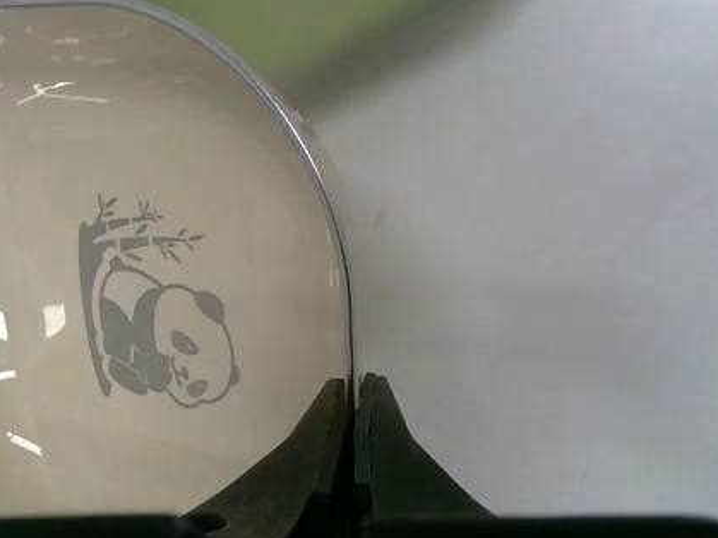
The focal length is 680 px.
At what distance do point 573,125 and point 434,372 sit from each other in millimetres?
91

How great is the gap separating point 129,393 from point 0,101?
0.08 meters

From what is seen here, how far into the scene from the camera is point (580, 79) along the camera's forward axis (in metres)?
0.20

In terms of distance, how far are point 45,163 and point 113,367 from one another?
5.6 centimetres

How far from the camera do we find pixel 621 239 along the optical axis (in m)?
0.20

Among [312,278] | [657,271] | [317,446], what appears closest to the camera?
[317,446]

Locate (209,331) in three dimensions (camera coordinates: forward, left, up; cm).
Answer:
(17.2, 3.7, -1.6)

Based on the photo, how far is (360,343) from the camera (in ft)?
0.78

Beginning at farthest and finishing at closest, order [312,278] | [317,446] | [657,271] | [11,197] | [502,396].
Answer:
[502,396]
[657,271]
[11,197]
[312,278]
[317,446]

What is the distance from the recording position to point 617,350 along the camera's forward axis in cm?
20.9

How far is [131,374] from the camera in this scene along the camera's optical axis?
0.596ft

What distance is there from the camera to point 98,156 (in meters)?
0.17

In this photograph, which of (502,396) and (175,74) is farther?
(502,396)

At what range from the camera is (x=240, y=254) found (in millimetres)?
165

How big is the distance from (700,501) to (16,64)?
0.23m

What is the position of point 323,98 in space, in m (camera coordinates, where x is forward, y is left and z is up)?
(0.228, 0.012, 0.056)

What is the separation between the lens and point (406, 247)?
22.6 centimetres

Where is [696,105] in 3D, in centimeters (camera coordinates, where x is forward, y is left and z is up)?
(19.2, -9.7, 4.7)

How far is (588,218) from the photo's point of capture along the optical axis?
0.675 ft

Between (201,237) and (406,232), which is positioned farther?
(406,232)

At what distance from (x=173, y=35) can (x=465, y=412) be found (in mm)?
147

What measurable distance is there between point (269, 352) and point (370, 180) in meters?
0.08

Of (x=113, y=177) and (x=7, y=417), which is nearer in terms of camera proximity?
(x=113, y=177)
